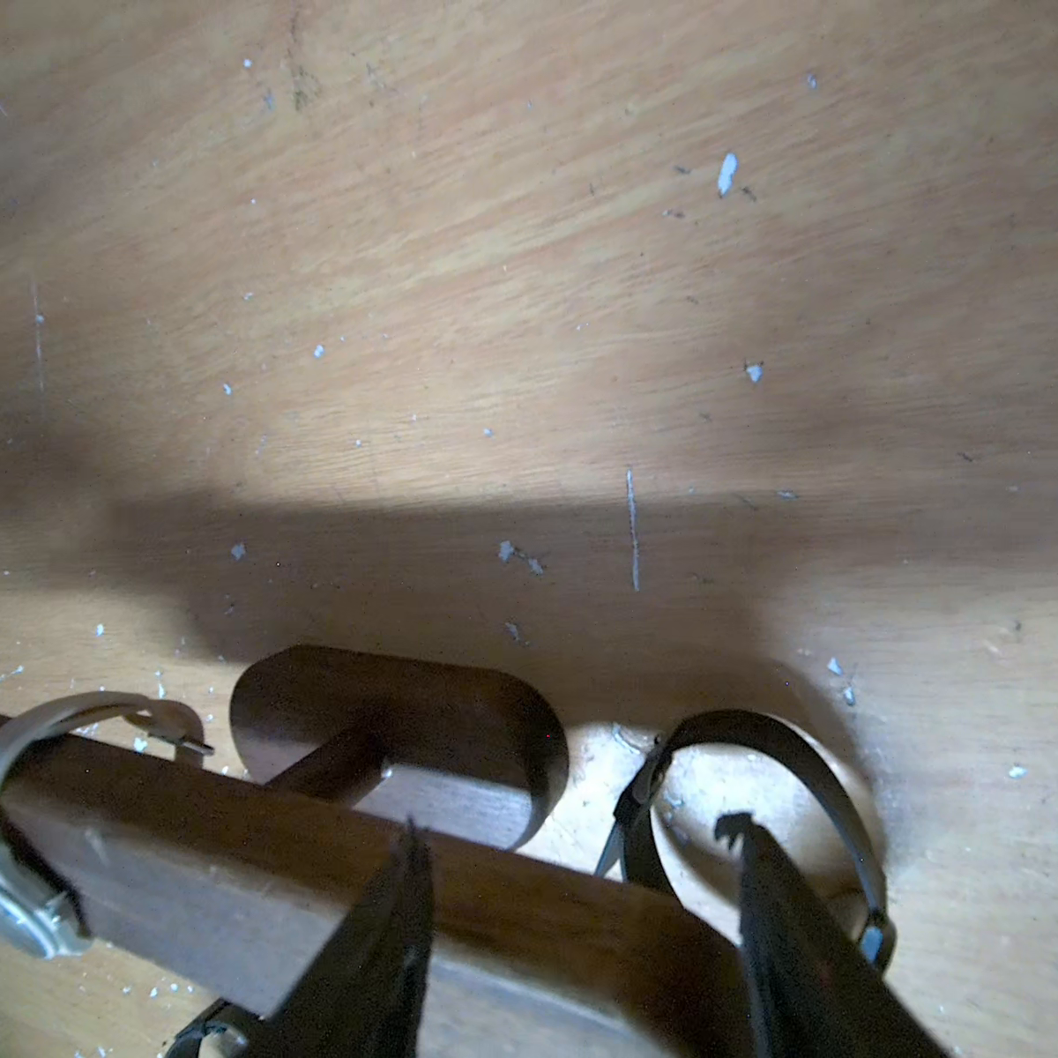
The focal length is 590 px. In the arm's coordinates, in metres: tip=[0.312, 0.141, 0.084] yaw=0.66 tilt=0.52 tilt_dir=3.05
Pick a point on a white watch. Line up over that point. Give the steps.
White watch: at (3, 890)
Going straight down, the gripper lands at: (573, 862)
Error right in the picture: about -0.141 m
Error up in the picture: about -0.037 m
Picture right, in the arm's axes = (cos(yaw), sin(yaw)) = (cos(0.66), sin(0.66)) = (0.790, 0.613)
Picture up, in the arm's axes = (-sin(yaw), cos(yaw)) = (-0.613, 0.790)
Move = error right * picture right + error up * picture up = -0.141 * (0.790, 0.613) + (-0.037) * (-0.613, 0.790) = (-0.089, -0.116) m
New position = tip + move = (0.312, 0.141) + (-0.089, -0.116) = (0.223, 0.025) m
Distance to move = sqrt((-0.089)^2 + (-0.116)^2) = 0.146 m
Lined up before the move (within 0.02 m)? 0.146 >= 0.02, so no
